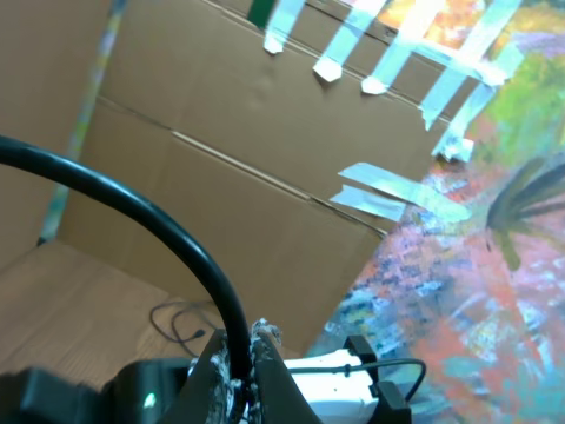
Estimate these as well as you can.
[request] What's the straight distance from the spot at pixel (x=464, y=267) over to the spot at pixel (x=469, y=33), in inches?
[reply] Around 22.1 in, point to point.
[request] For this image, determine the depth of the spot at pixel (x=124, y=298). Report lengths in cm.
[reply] That's 97.8 cm.
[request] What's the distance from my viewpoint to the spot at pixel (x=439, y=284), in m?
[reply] Roughly 1.053 m from the viewpoint.
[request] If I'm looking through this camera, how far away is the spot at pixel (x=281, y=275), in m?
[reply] I'd say 1.060 m.
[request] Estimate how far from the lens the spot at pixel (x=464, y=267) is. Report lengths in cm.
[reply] It's 103.3 cm away.
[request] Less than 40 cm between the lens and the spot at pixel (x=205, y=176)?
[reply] no
